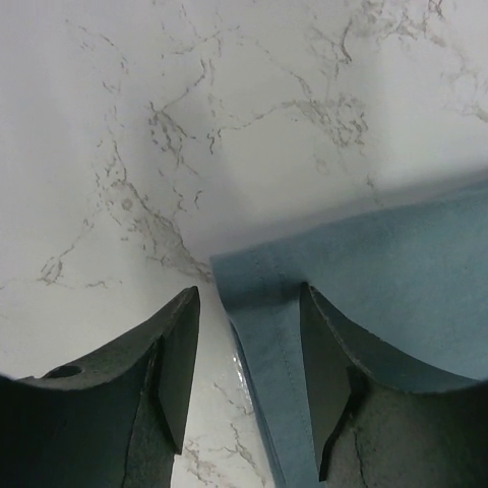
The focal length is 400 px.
Compared with the jaws, the fabric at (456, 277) is off to the right.
The forward offset of the fabric from the gripper's fingertips along the approach axis is 0.012m.
